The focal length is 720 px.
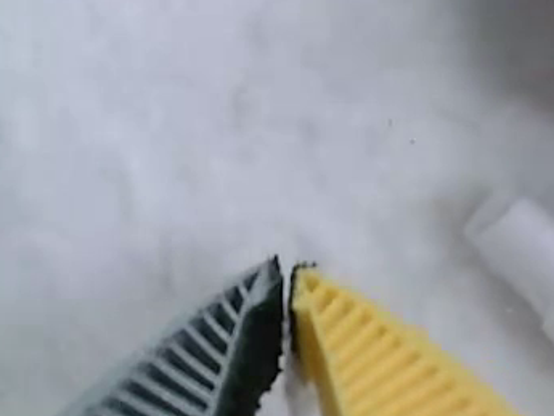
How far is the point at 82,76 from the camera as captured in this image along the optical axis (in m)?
0.193

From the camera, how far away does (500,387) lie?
0.154 meters

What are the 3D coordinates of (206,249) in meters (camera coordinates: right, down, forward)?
(-0.016, 0.010, 0.173)

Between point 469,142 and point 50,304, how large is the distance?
0.105 metres

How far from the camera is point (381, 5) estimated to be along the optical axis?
0.189 metres

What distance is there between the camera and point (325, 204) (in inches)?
6.77

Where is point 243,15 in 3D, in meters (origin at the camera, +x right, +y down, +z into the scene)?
(-0.009, -0.052, 0.193)

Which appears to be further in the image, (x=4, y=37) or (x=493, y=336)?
(x=4, y=37)

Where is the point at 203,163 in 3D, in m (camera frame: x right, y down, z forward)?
(-0.018, -0.011, 0.180)

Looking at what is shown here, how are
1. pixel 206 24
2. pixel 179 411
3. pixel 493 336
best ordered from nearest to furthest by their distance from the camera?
pixel 179 411
pixel 493 336
pixel 206 24

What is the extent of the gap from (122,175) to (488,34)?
10.0 centimetres

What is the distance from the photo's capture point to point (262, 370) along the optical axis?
0.365 ft

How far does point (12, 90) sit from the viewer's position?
19.5 centimetres

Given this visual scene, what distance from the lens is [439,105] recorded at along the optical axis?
0.176 m

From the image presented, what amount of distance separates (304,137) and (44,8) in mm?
84

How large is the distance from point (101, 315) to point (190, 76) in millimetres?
64

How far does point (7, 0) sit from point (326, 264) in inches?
4.66

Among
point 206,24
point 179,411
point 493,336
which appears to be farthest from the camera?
point 206,24

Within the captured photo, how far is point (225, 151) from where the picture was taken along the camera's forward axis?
18.0 centimetres

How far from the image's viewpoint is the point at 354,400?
0.094 m

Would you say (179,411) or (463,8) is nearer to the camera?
(179,411)

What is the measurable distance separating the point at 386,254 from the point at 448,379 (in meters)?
0.072

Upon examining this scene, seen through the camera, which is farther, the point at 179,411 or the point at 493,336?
the point at 493,336
